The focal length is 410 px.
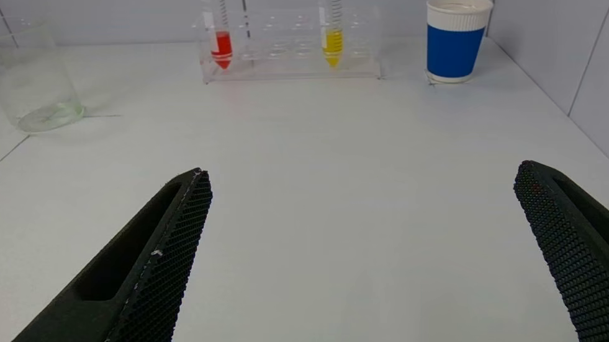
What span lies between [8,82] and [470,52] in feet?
1.686

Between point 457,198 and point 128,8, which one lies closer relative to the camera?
point 457,198

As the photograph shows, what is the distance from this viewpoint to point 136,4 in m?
0.686

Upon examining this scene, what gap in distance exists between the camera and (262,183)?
0.366m

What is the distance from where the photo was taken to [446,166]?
14.53 inches

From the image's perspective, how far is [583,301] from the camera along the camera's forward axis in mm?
84

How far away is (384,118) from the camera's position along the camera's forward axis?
1.477ft

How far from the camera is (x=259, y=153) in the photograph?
0.408 metres

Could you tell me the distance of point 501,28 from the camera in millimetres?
613

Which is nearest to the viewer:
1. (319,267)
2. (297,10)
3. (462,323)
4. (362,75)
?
(462,323)

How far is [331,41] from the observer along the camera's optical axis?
0.525 metres

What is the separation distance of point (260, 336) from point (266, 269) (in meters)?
0.053

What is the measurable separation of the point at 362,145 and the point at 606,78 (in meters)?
0.240

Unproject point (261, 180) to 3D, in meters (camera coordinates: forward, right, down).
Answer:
(0.370, -0.039, 0.009)

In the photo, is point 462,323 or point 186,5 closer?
point 462,323

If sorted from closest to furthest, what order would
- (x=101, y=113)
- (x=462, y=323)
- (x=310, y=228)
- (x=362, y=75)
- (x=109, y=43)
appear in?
(x=462, y=323), (x=310, y=228), (x=101, y=113), (x=362, y=75), (x=109, y=43)

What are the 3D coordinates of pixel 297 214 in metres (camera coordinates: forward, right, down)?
(0.327, -0.006, 0.036)

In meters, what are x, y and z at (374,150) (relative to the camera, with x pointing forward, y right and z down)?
(0.399, 0.070, -0.020)

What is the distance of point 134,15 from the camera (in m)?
0.697

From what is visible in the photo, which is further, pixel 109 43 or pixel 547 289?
pixel 109 43

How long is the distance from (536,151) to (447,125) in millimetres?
92

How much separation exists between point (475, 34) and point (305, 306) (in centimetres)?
39.2

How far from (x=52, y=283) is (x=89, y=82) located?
383 millimetres
